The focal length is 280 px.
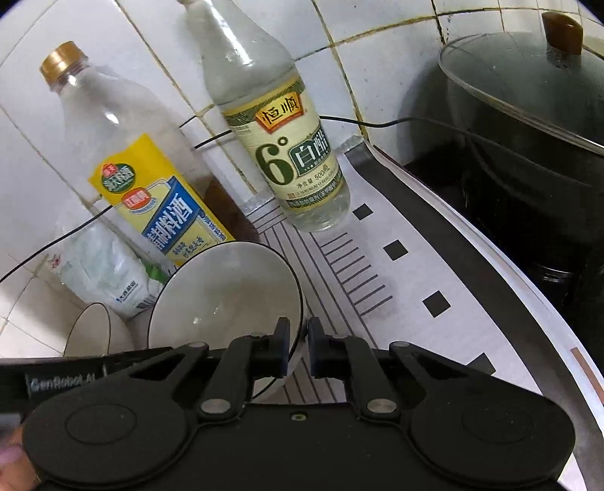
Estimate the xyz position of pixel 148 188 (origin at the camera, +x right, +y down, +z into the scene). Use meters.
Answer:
(-0.107, -0.052, 0.175)

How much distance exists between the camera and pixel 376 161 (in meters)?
0.29

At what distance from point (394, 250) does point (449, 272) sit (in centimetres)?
5.0

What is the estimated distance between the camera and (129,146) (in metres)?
0.15

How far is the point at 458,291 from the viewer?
18.0 centimetres

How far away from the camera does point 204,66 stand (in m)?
0.15

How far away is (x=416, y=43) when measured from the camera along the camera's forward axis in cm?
23.3

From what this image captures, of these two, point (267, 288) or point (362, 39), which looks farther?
point (362, 39)

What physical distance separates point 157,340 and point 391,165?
0.27 m

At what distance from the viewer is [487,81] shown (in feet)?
0.46

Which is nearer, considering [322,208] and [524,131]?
[524,131]

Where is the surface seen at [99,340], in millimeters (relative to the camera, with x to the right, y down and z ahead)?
(-230, 90, 256)

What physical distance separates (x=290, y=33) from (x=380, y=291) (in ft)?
0.80

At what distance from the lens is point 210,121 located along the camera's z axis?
237 millimetres

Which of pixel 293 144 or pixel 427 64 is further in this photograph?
pixel 427 64

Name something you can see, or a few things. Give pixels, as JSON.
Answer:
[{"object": "clear bottle", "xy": [286, 150]}]

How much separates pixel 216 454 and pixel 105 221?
0.912ft

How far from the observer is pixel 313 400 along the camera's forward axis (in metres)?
0.18
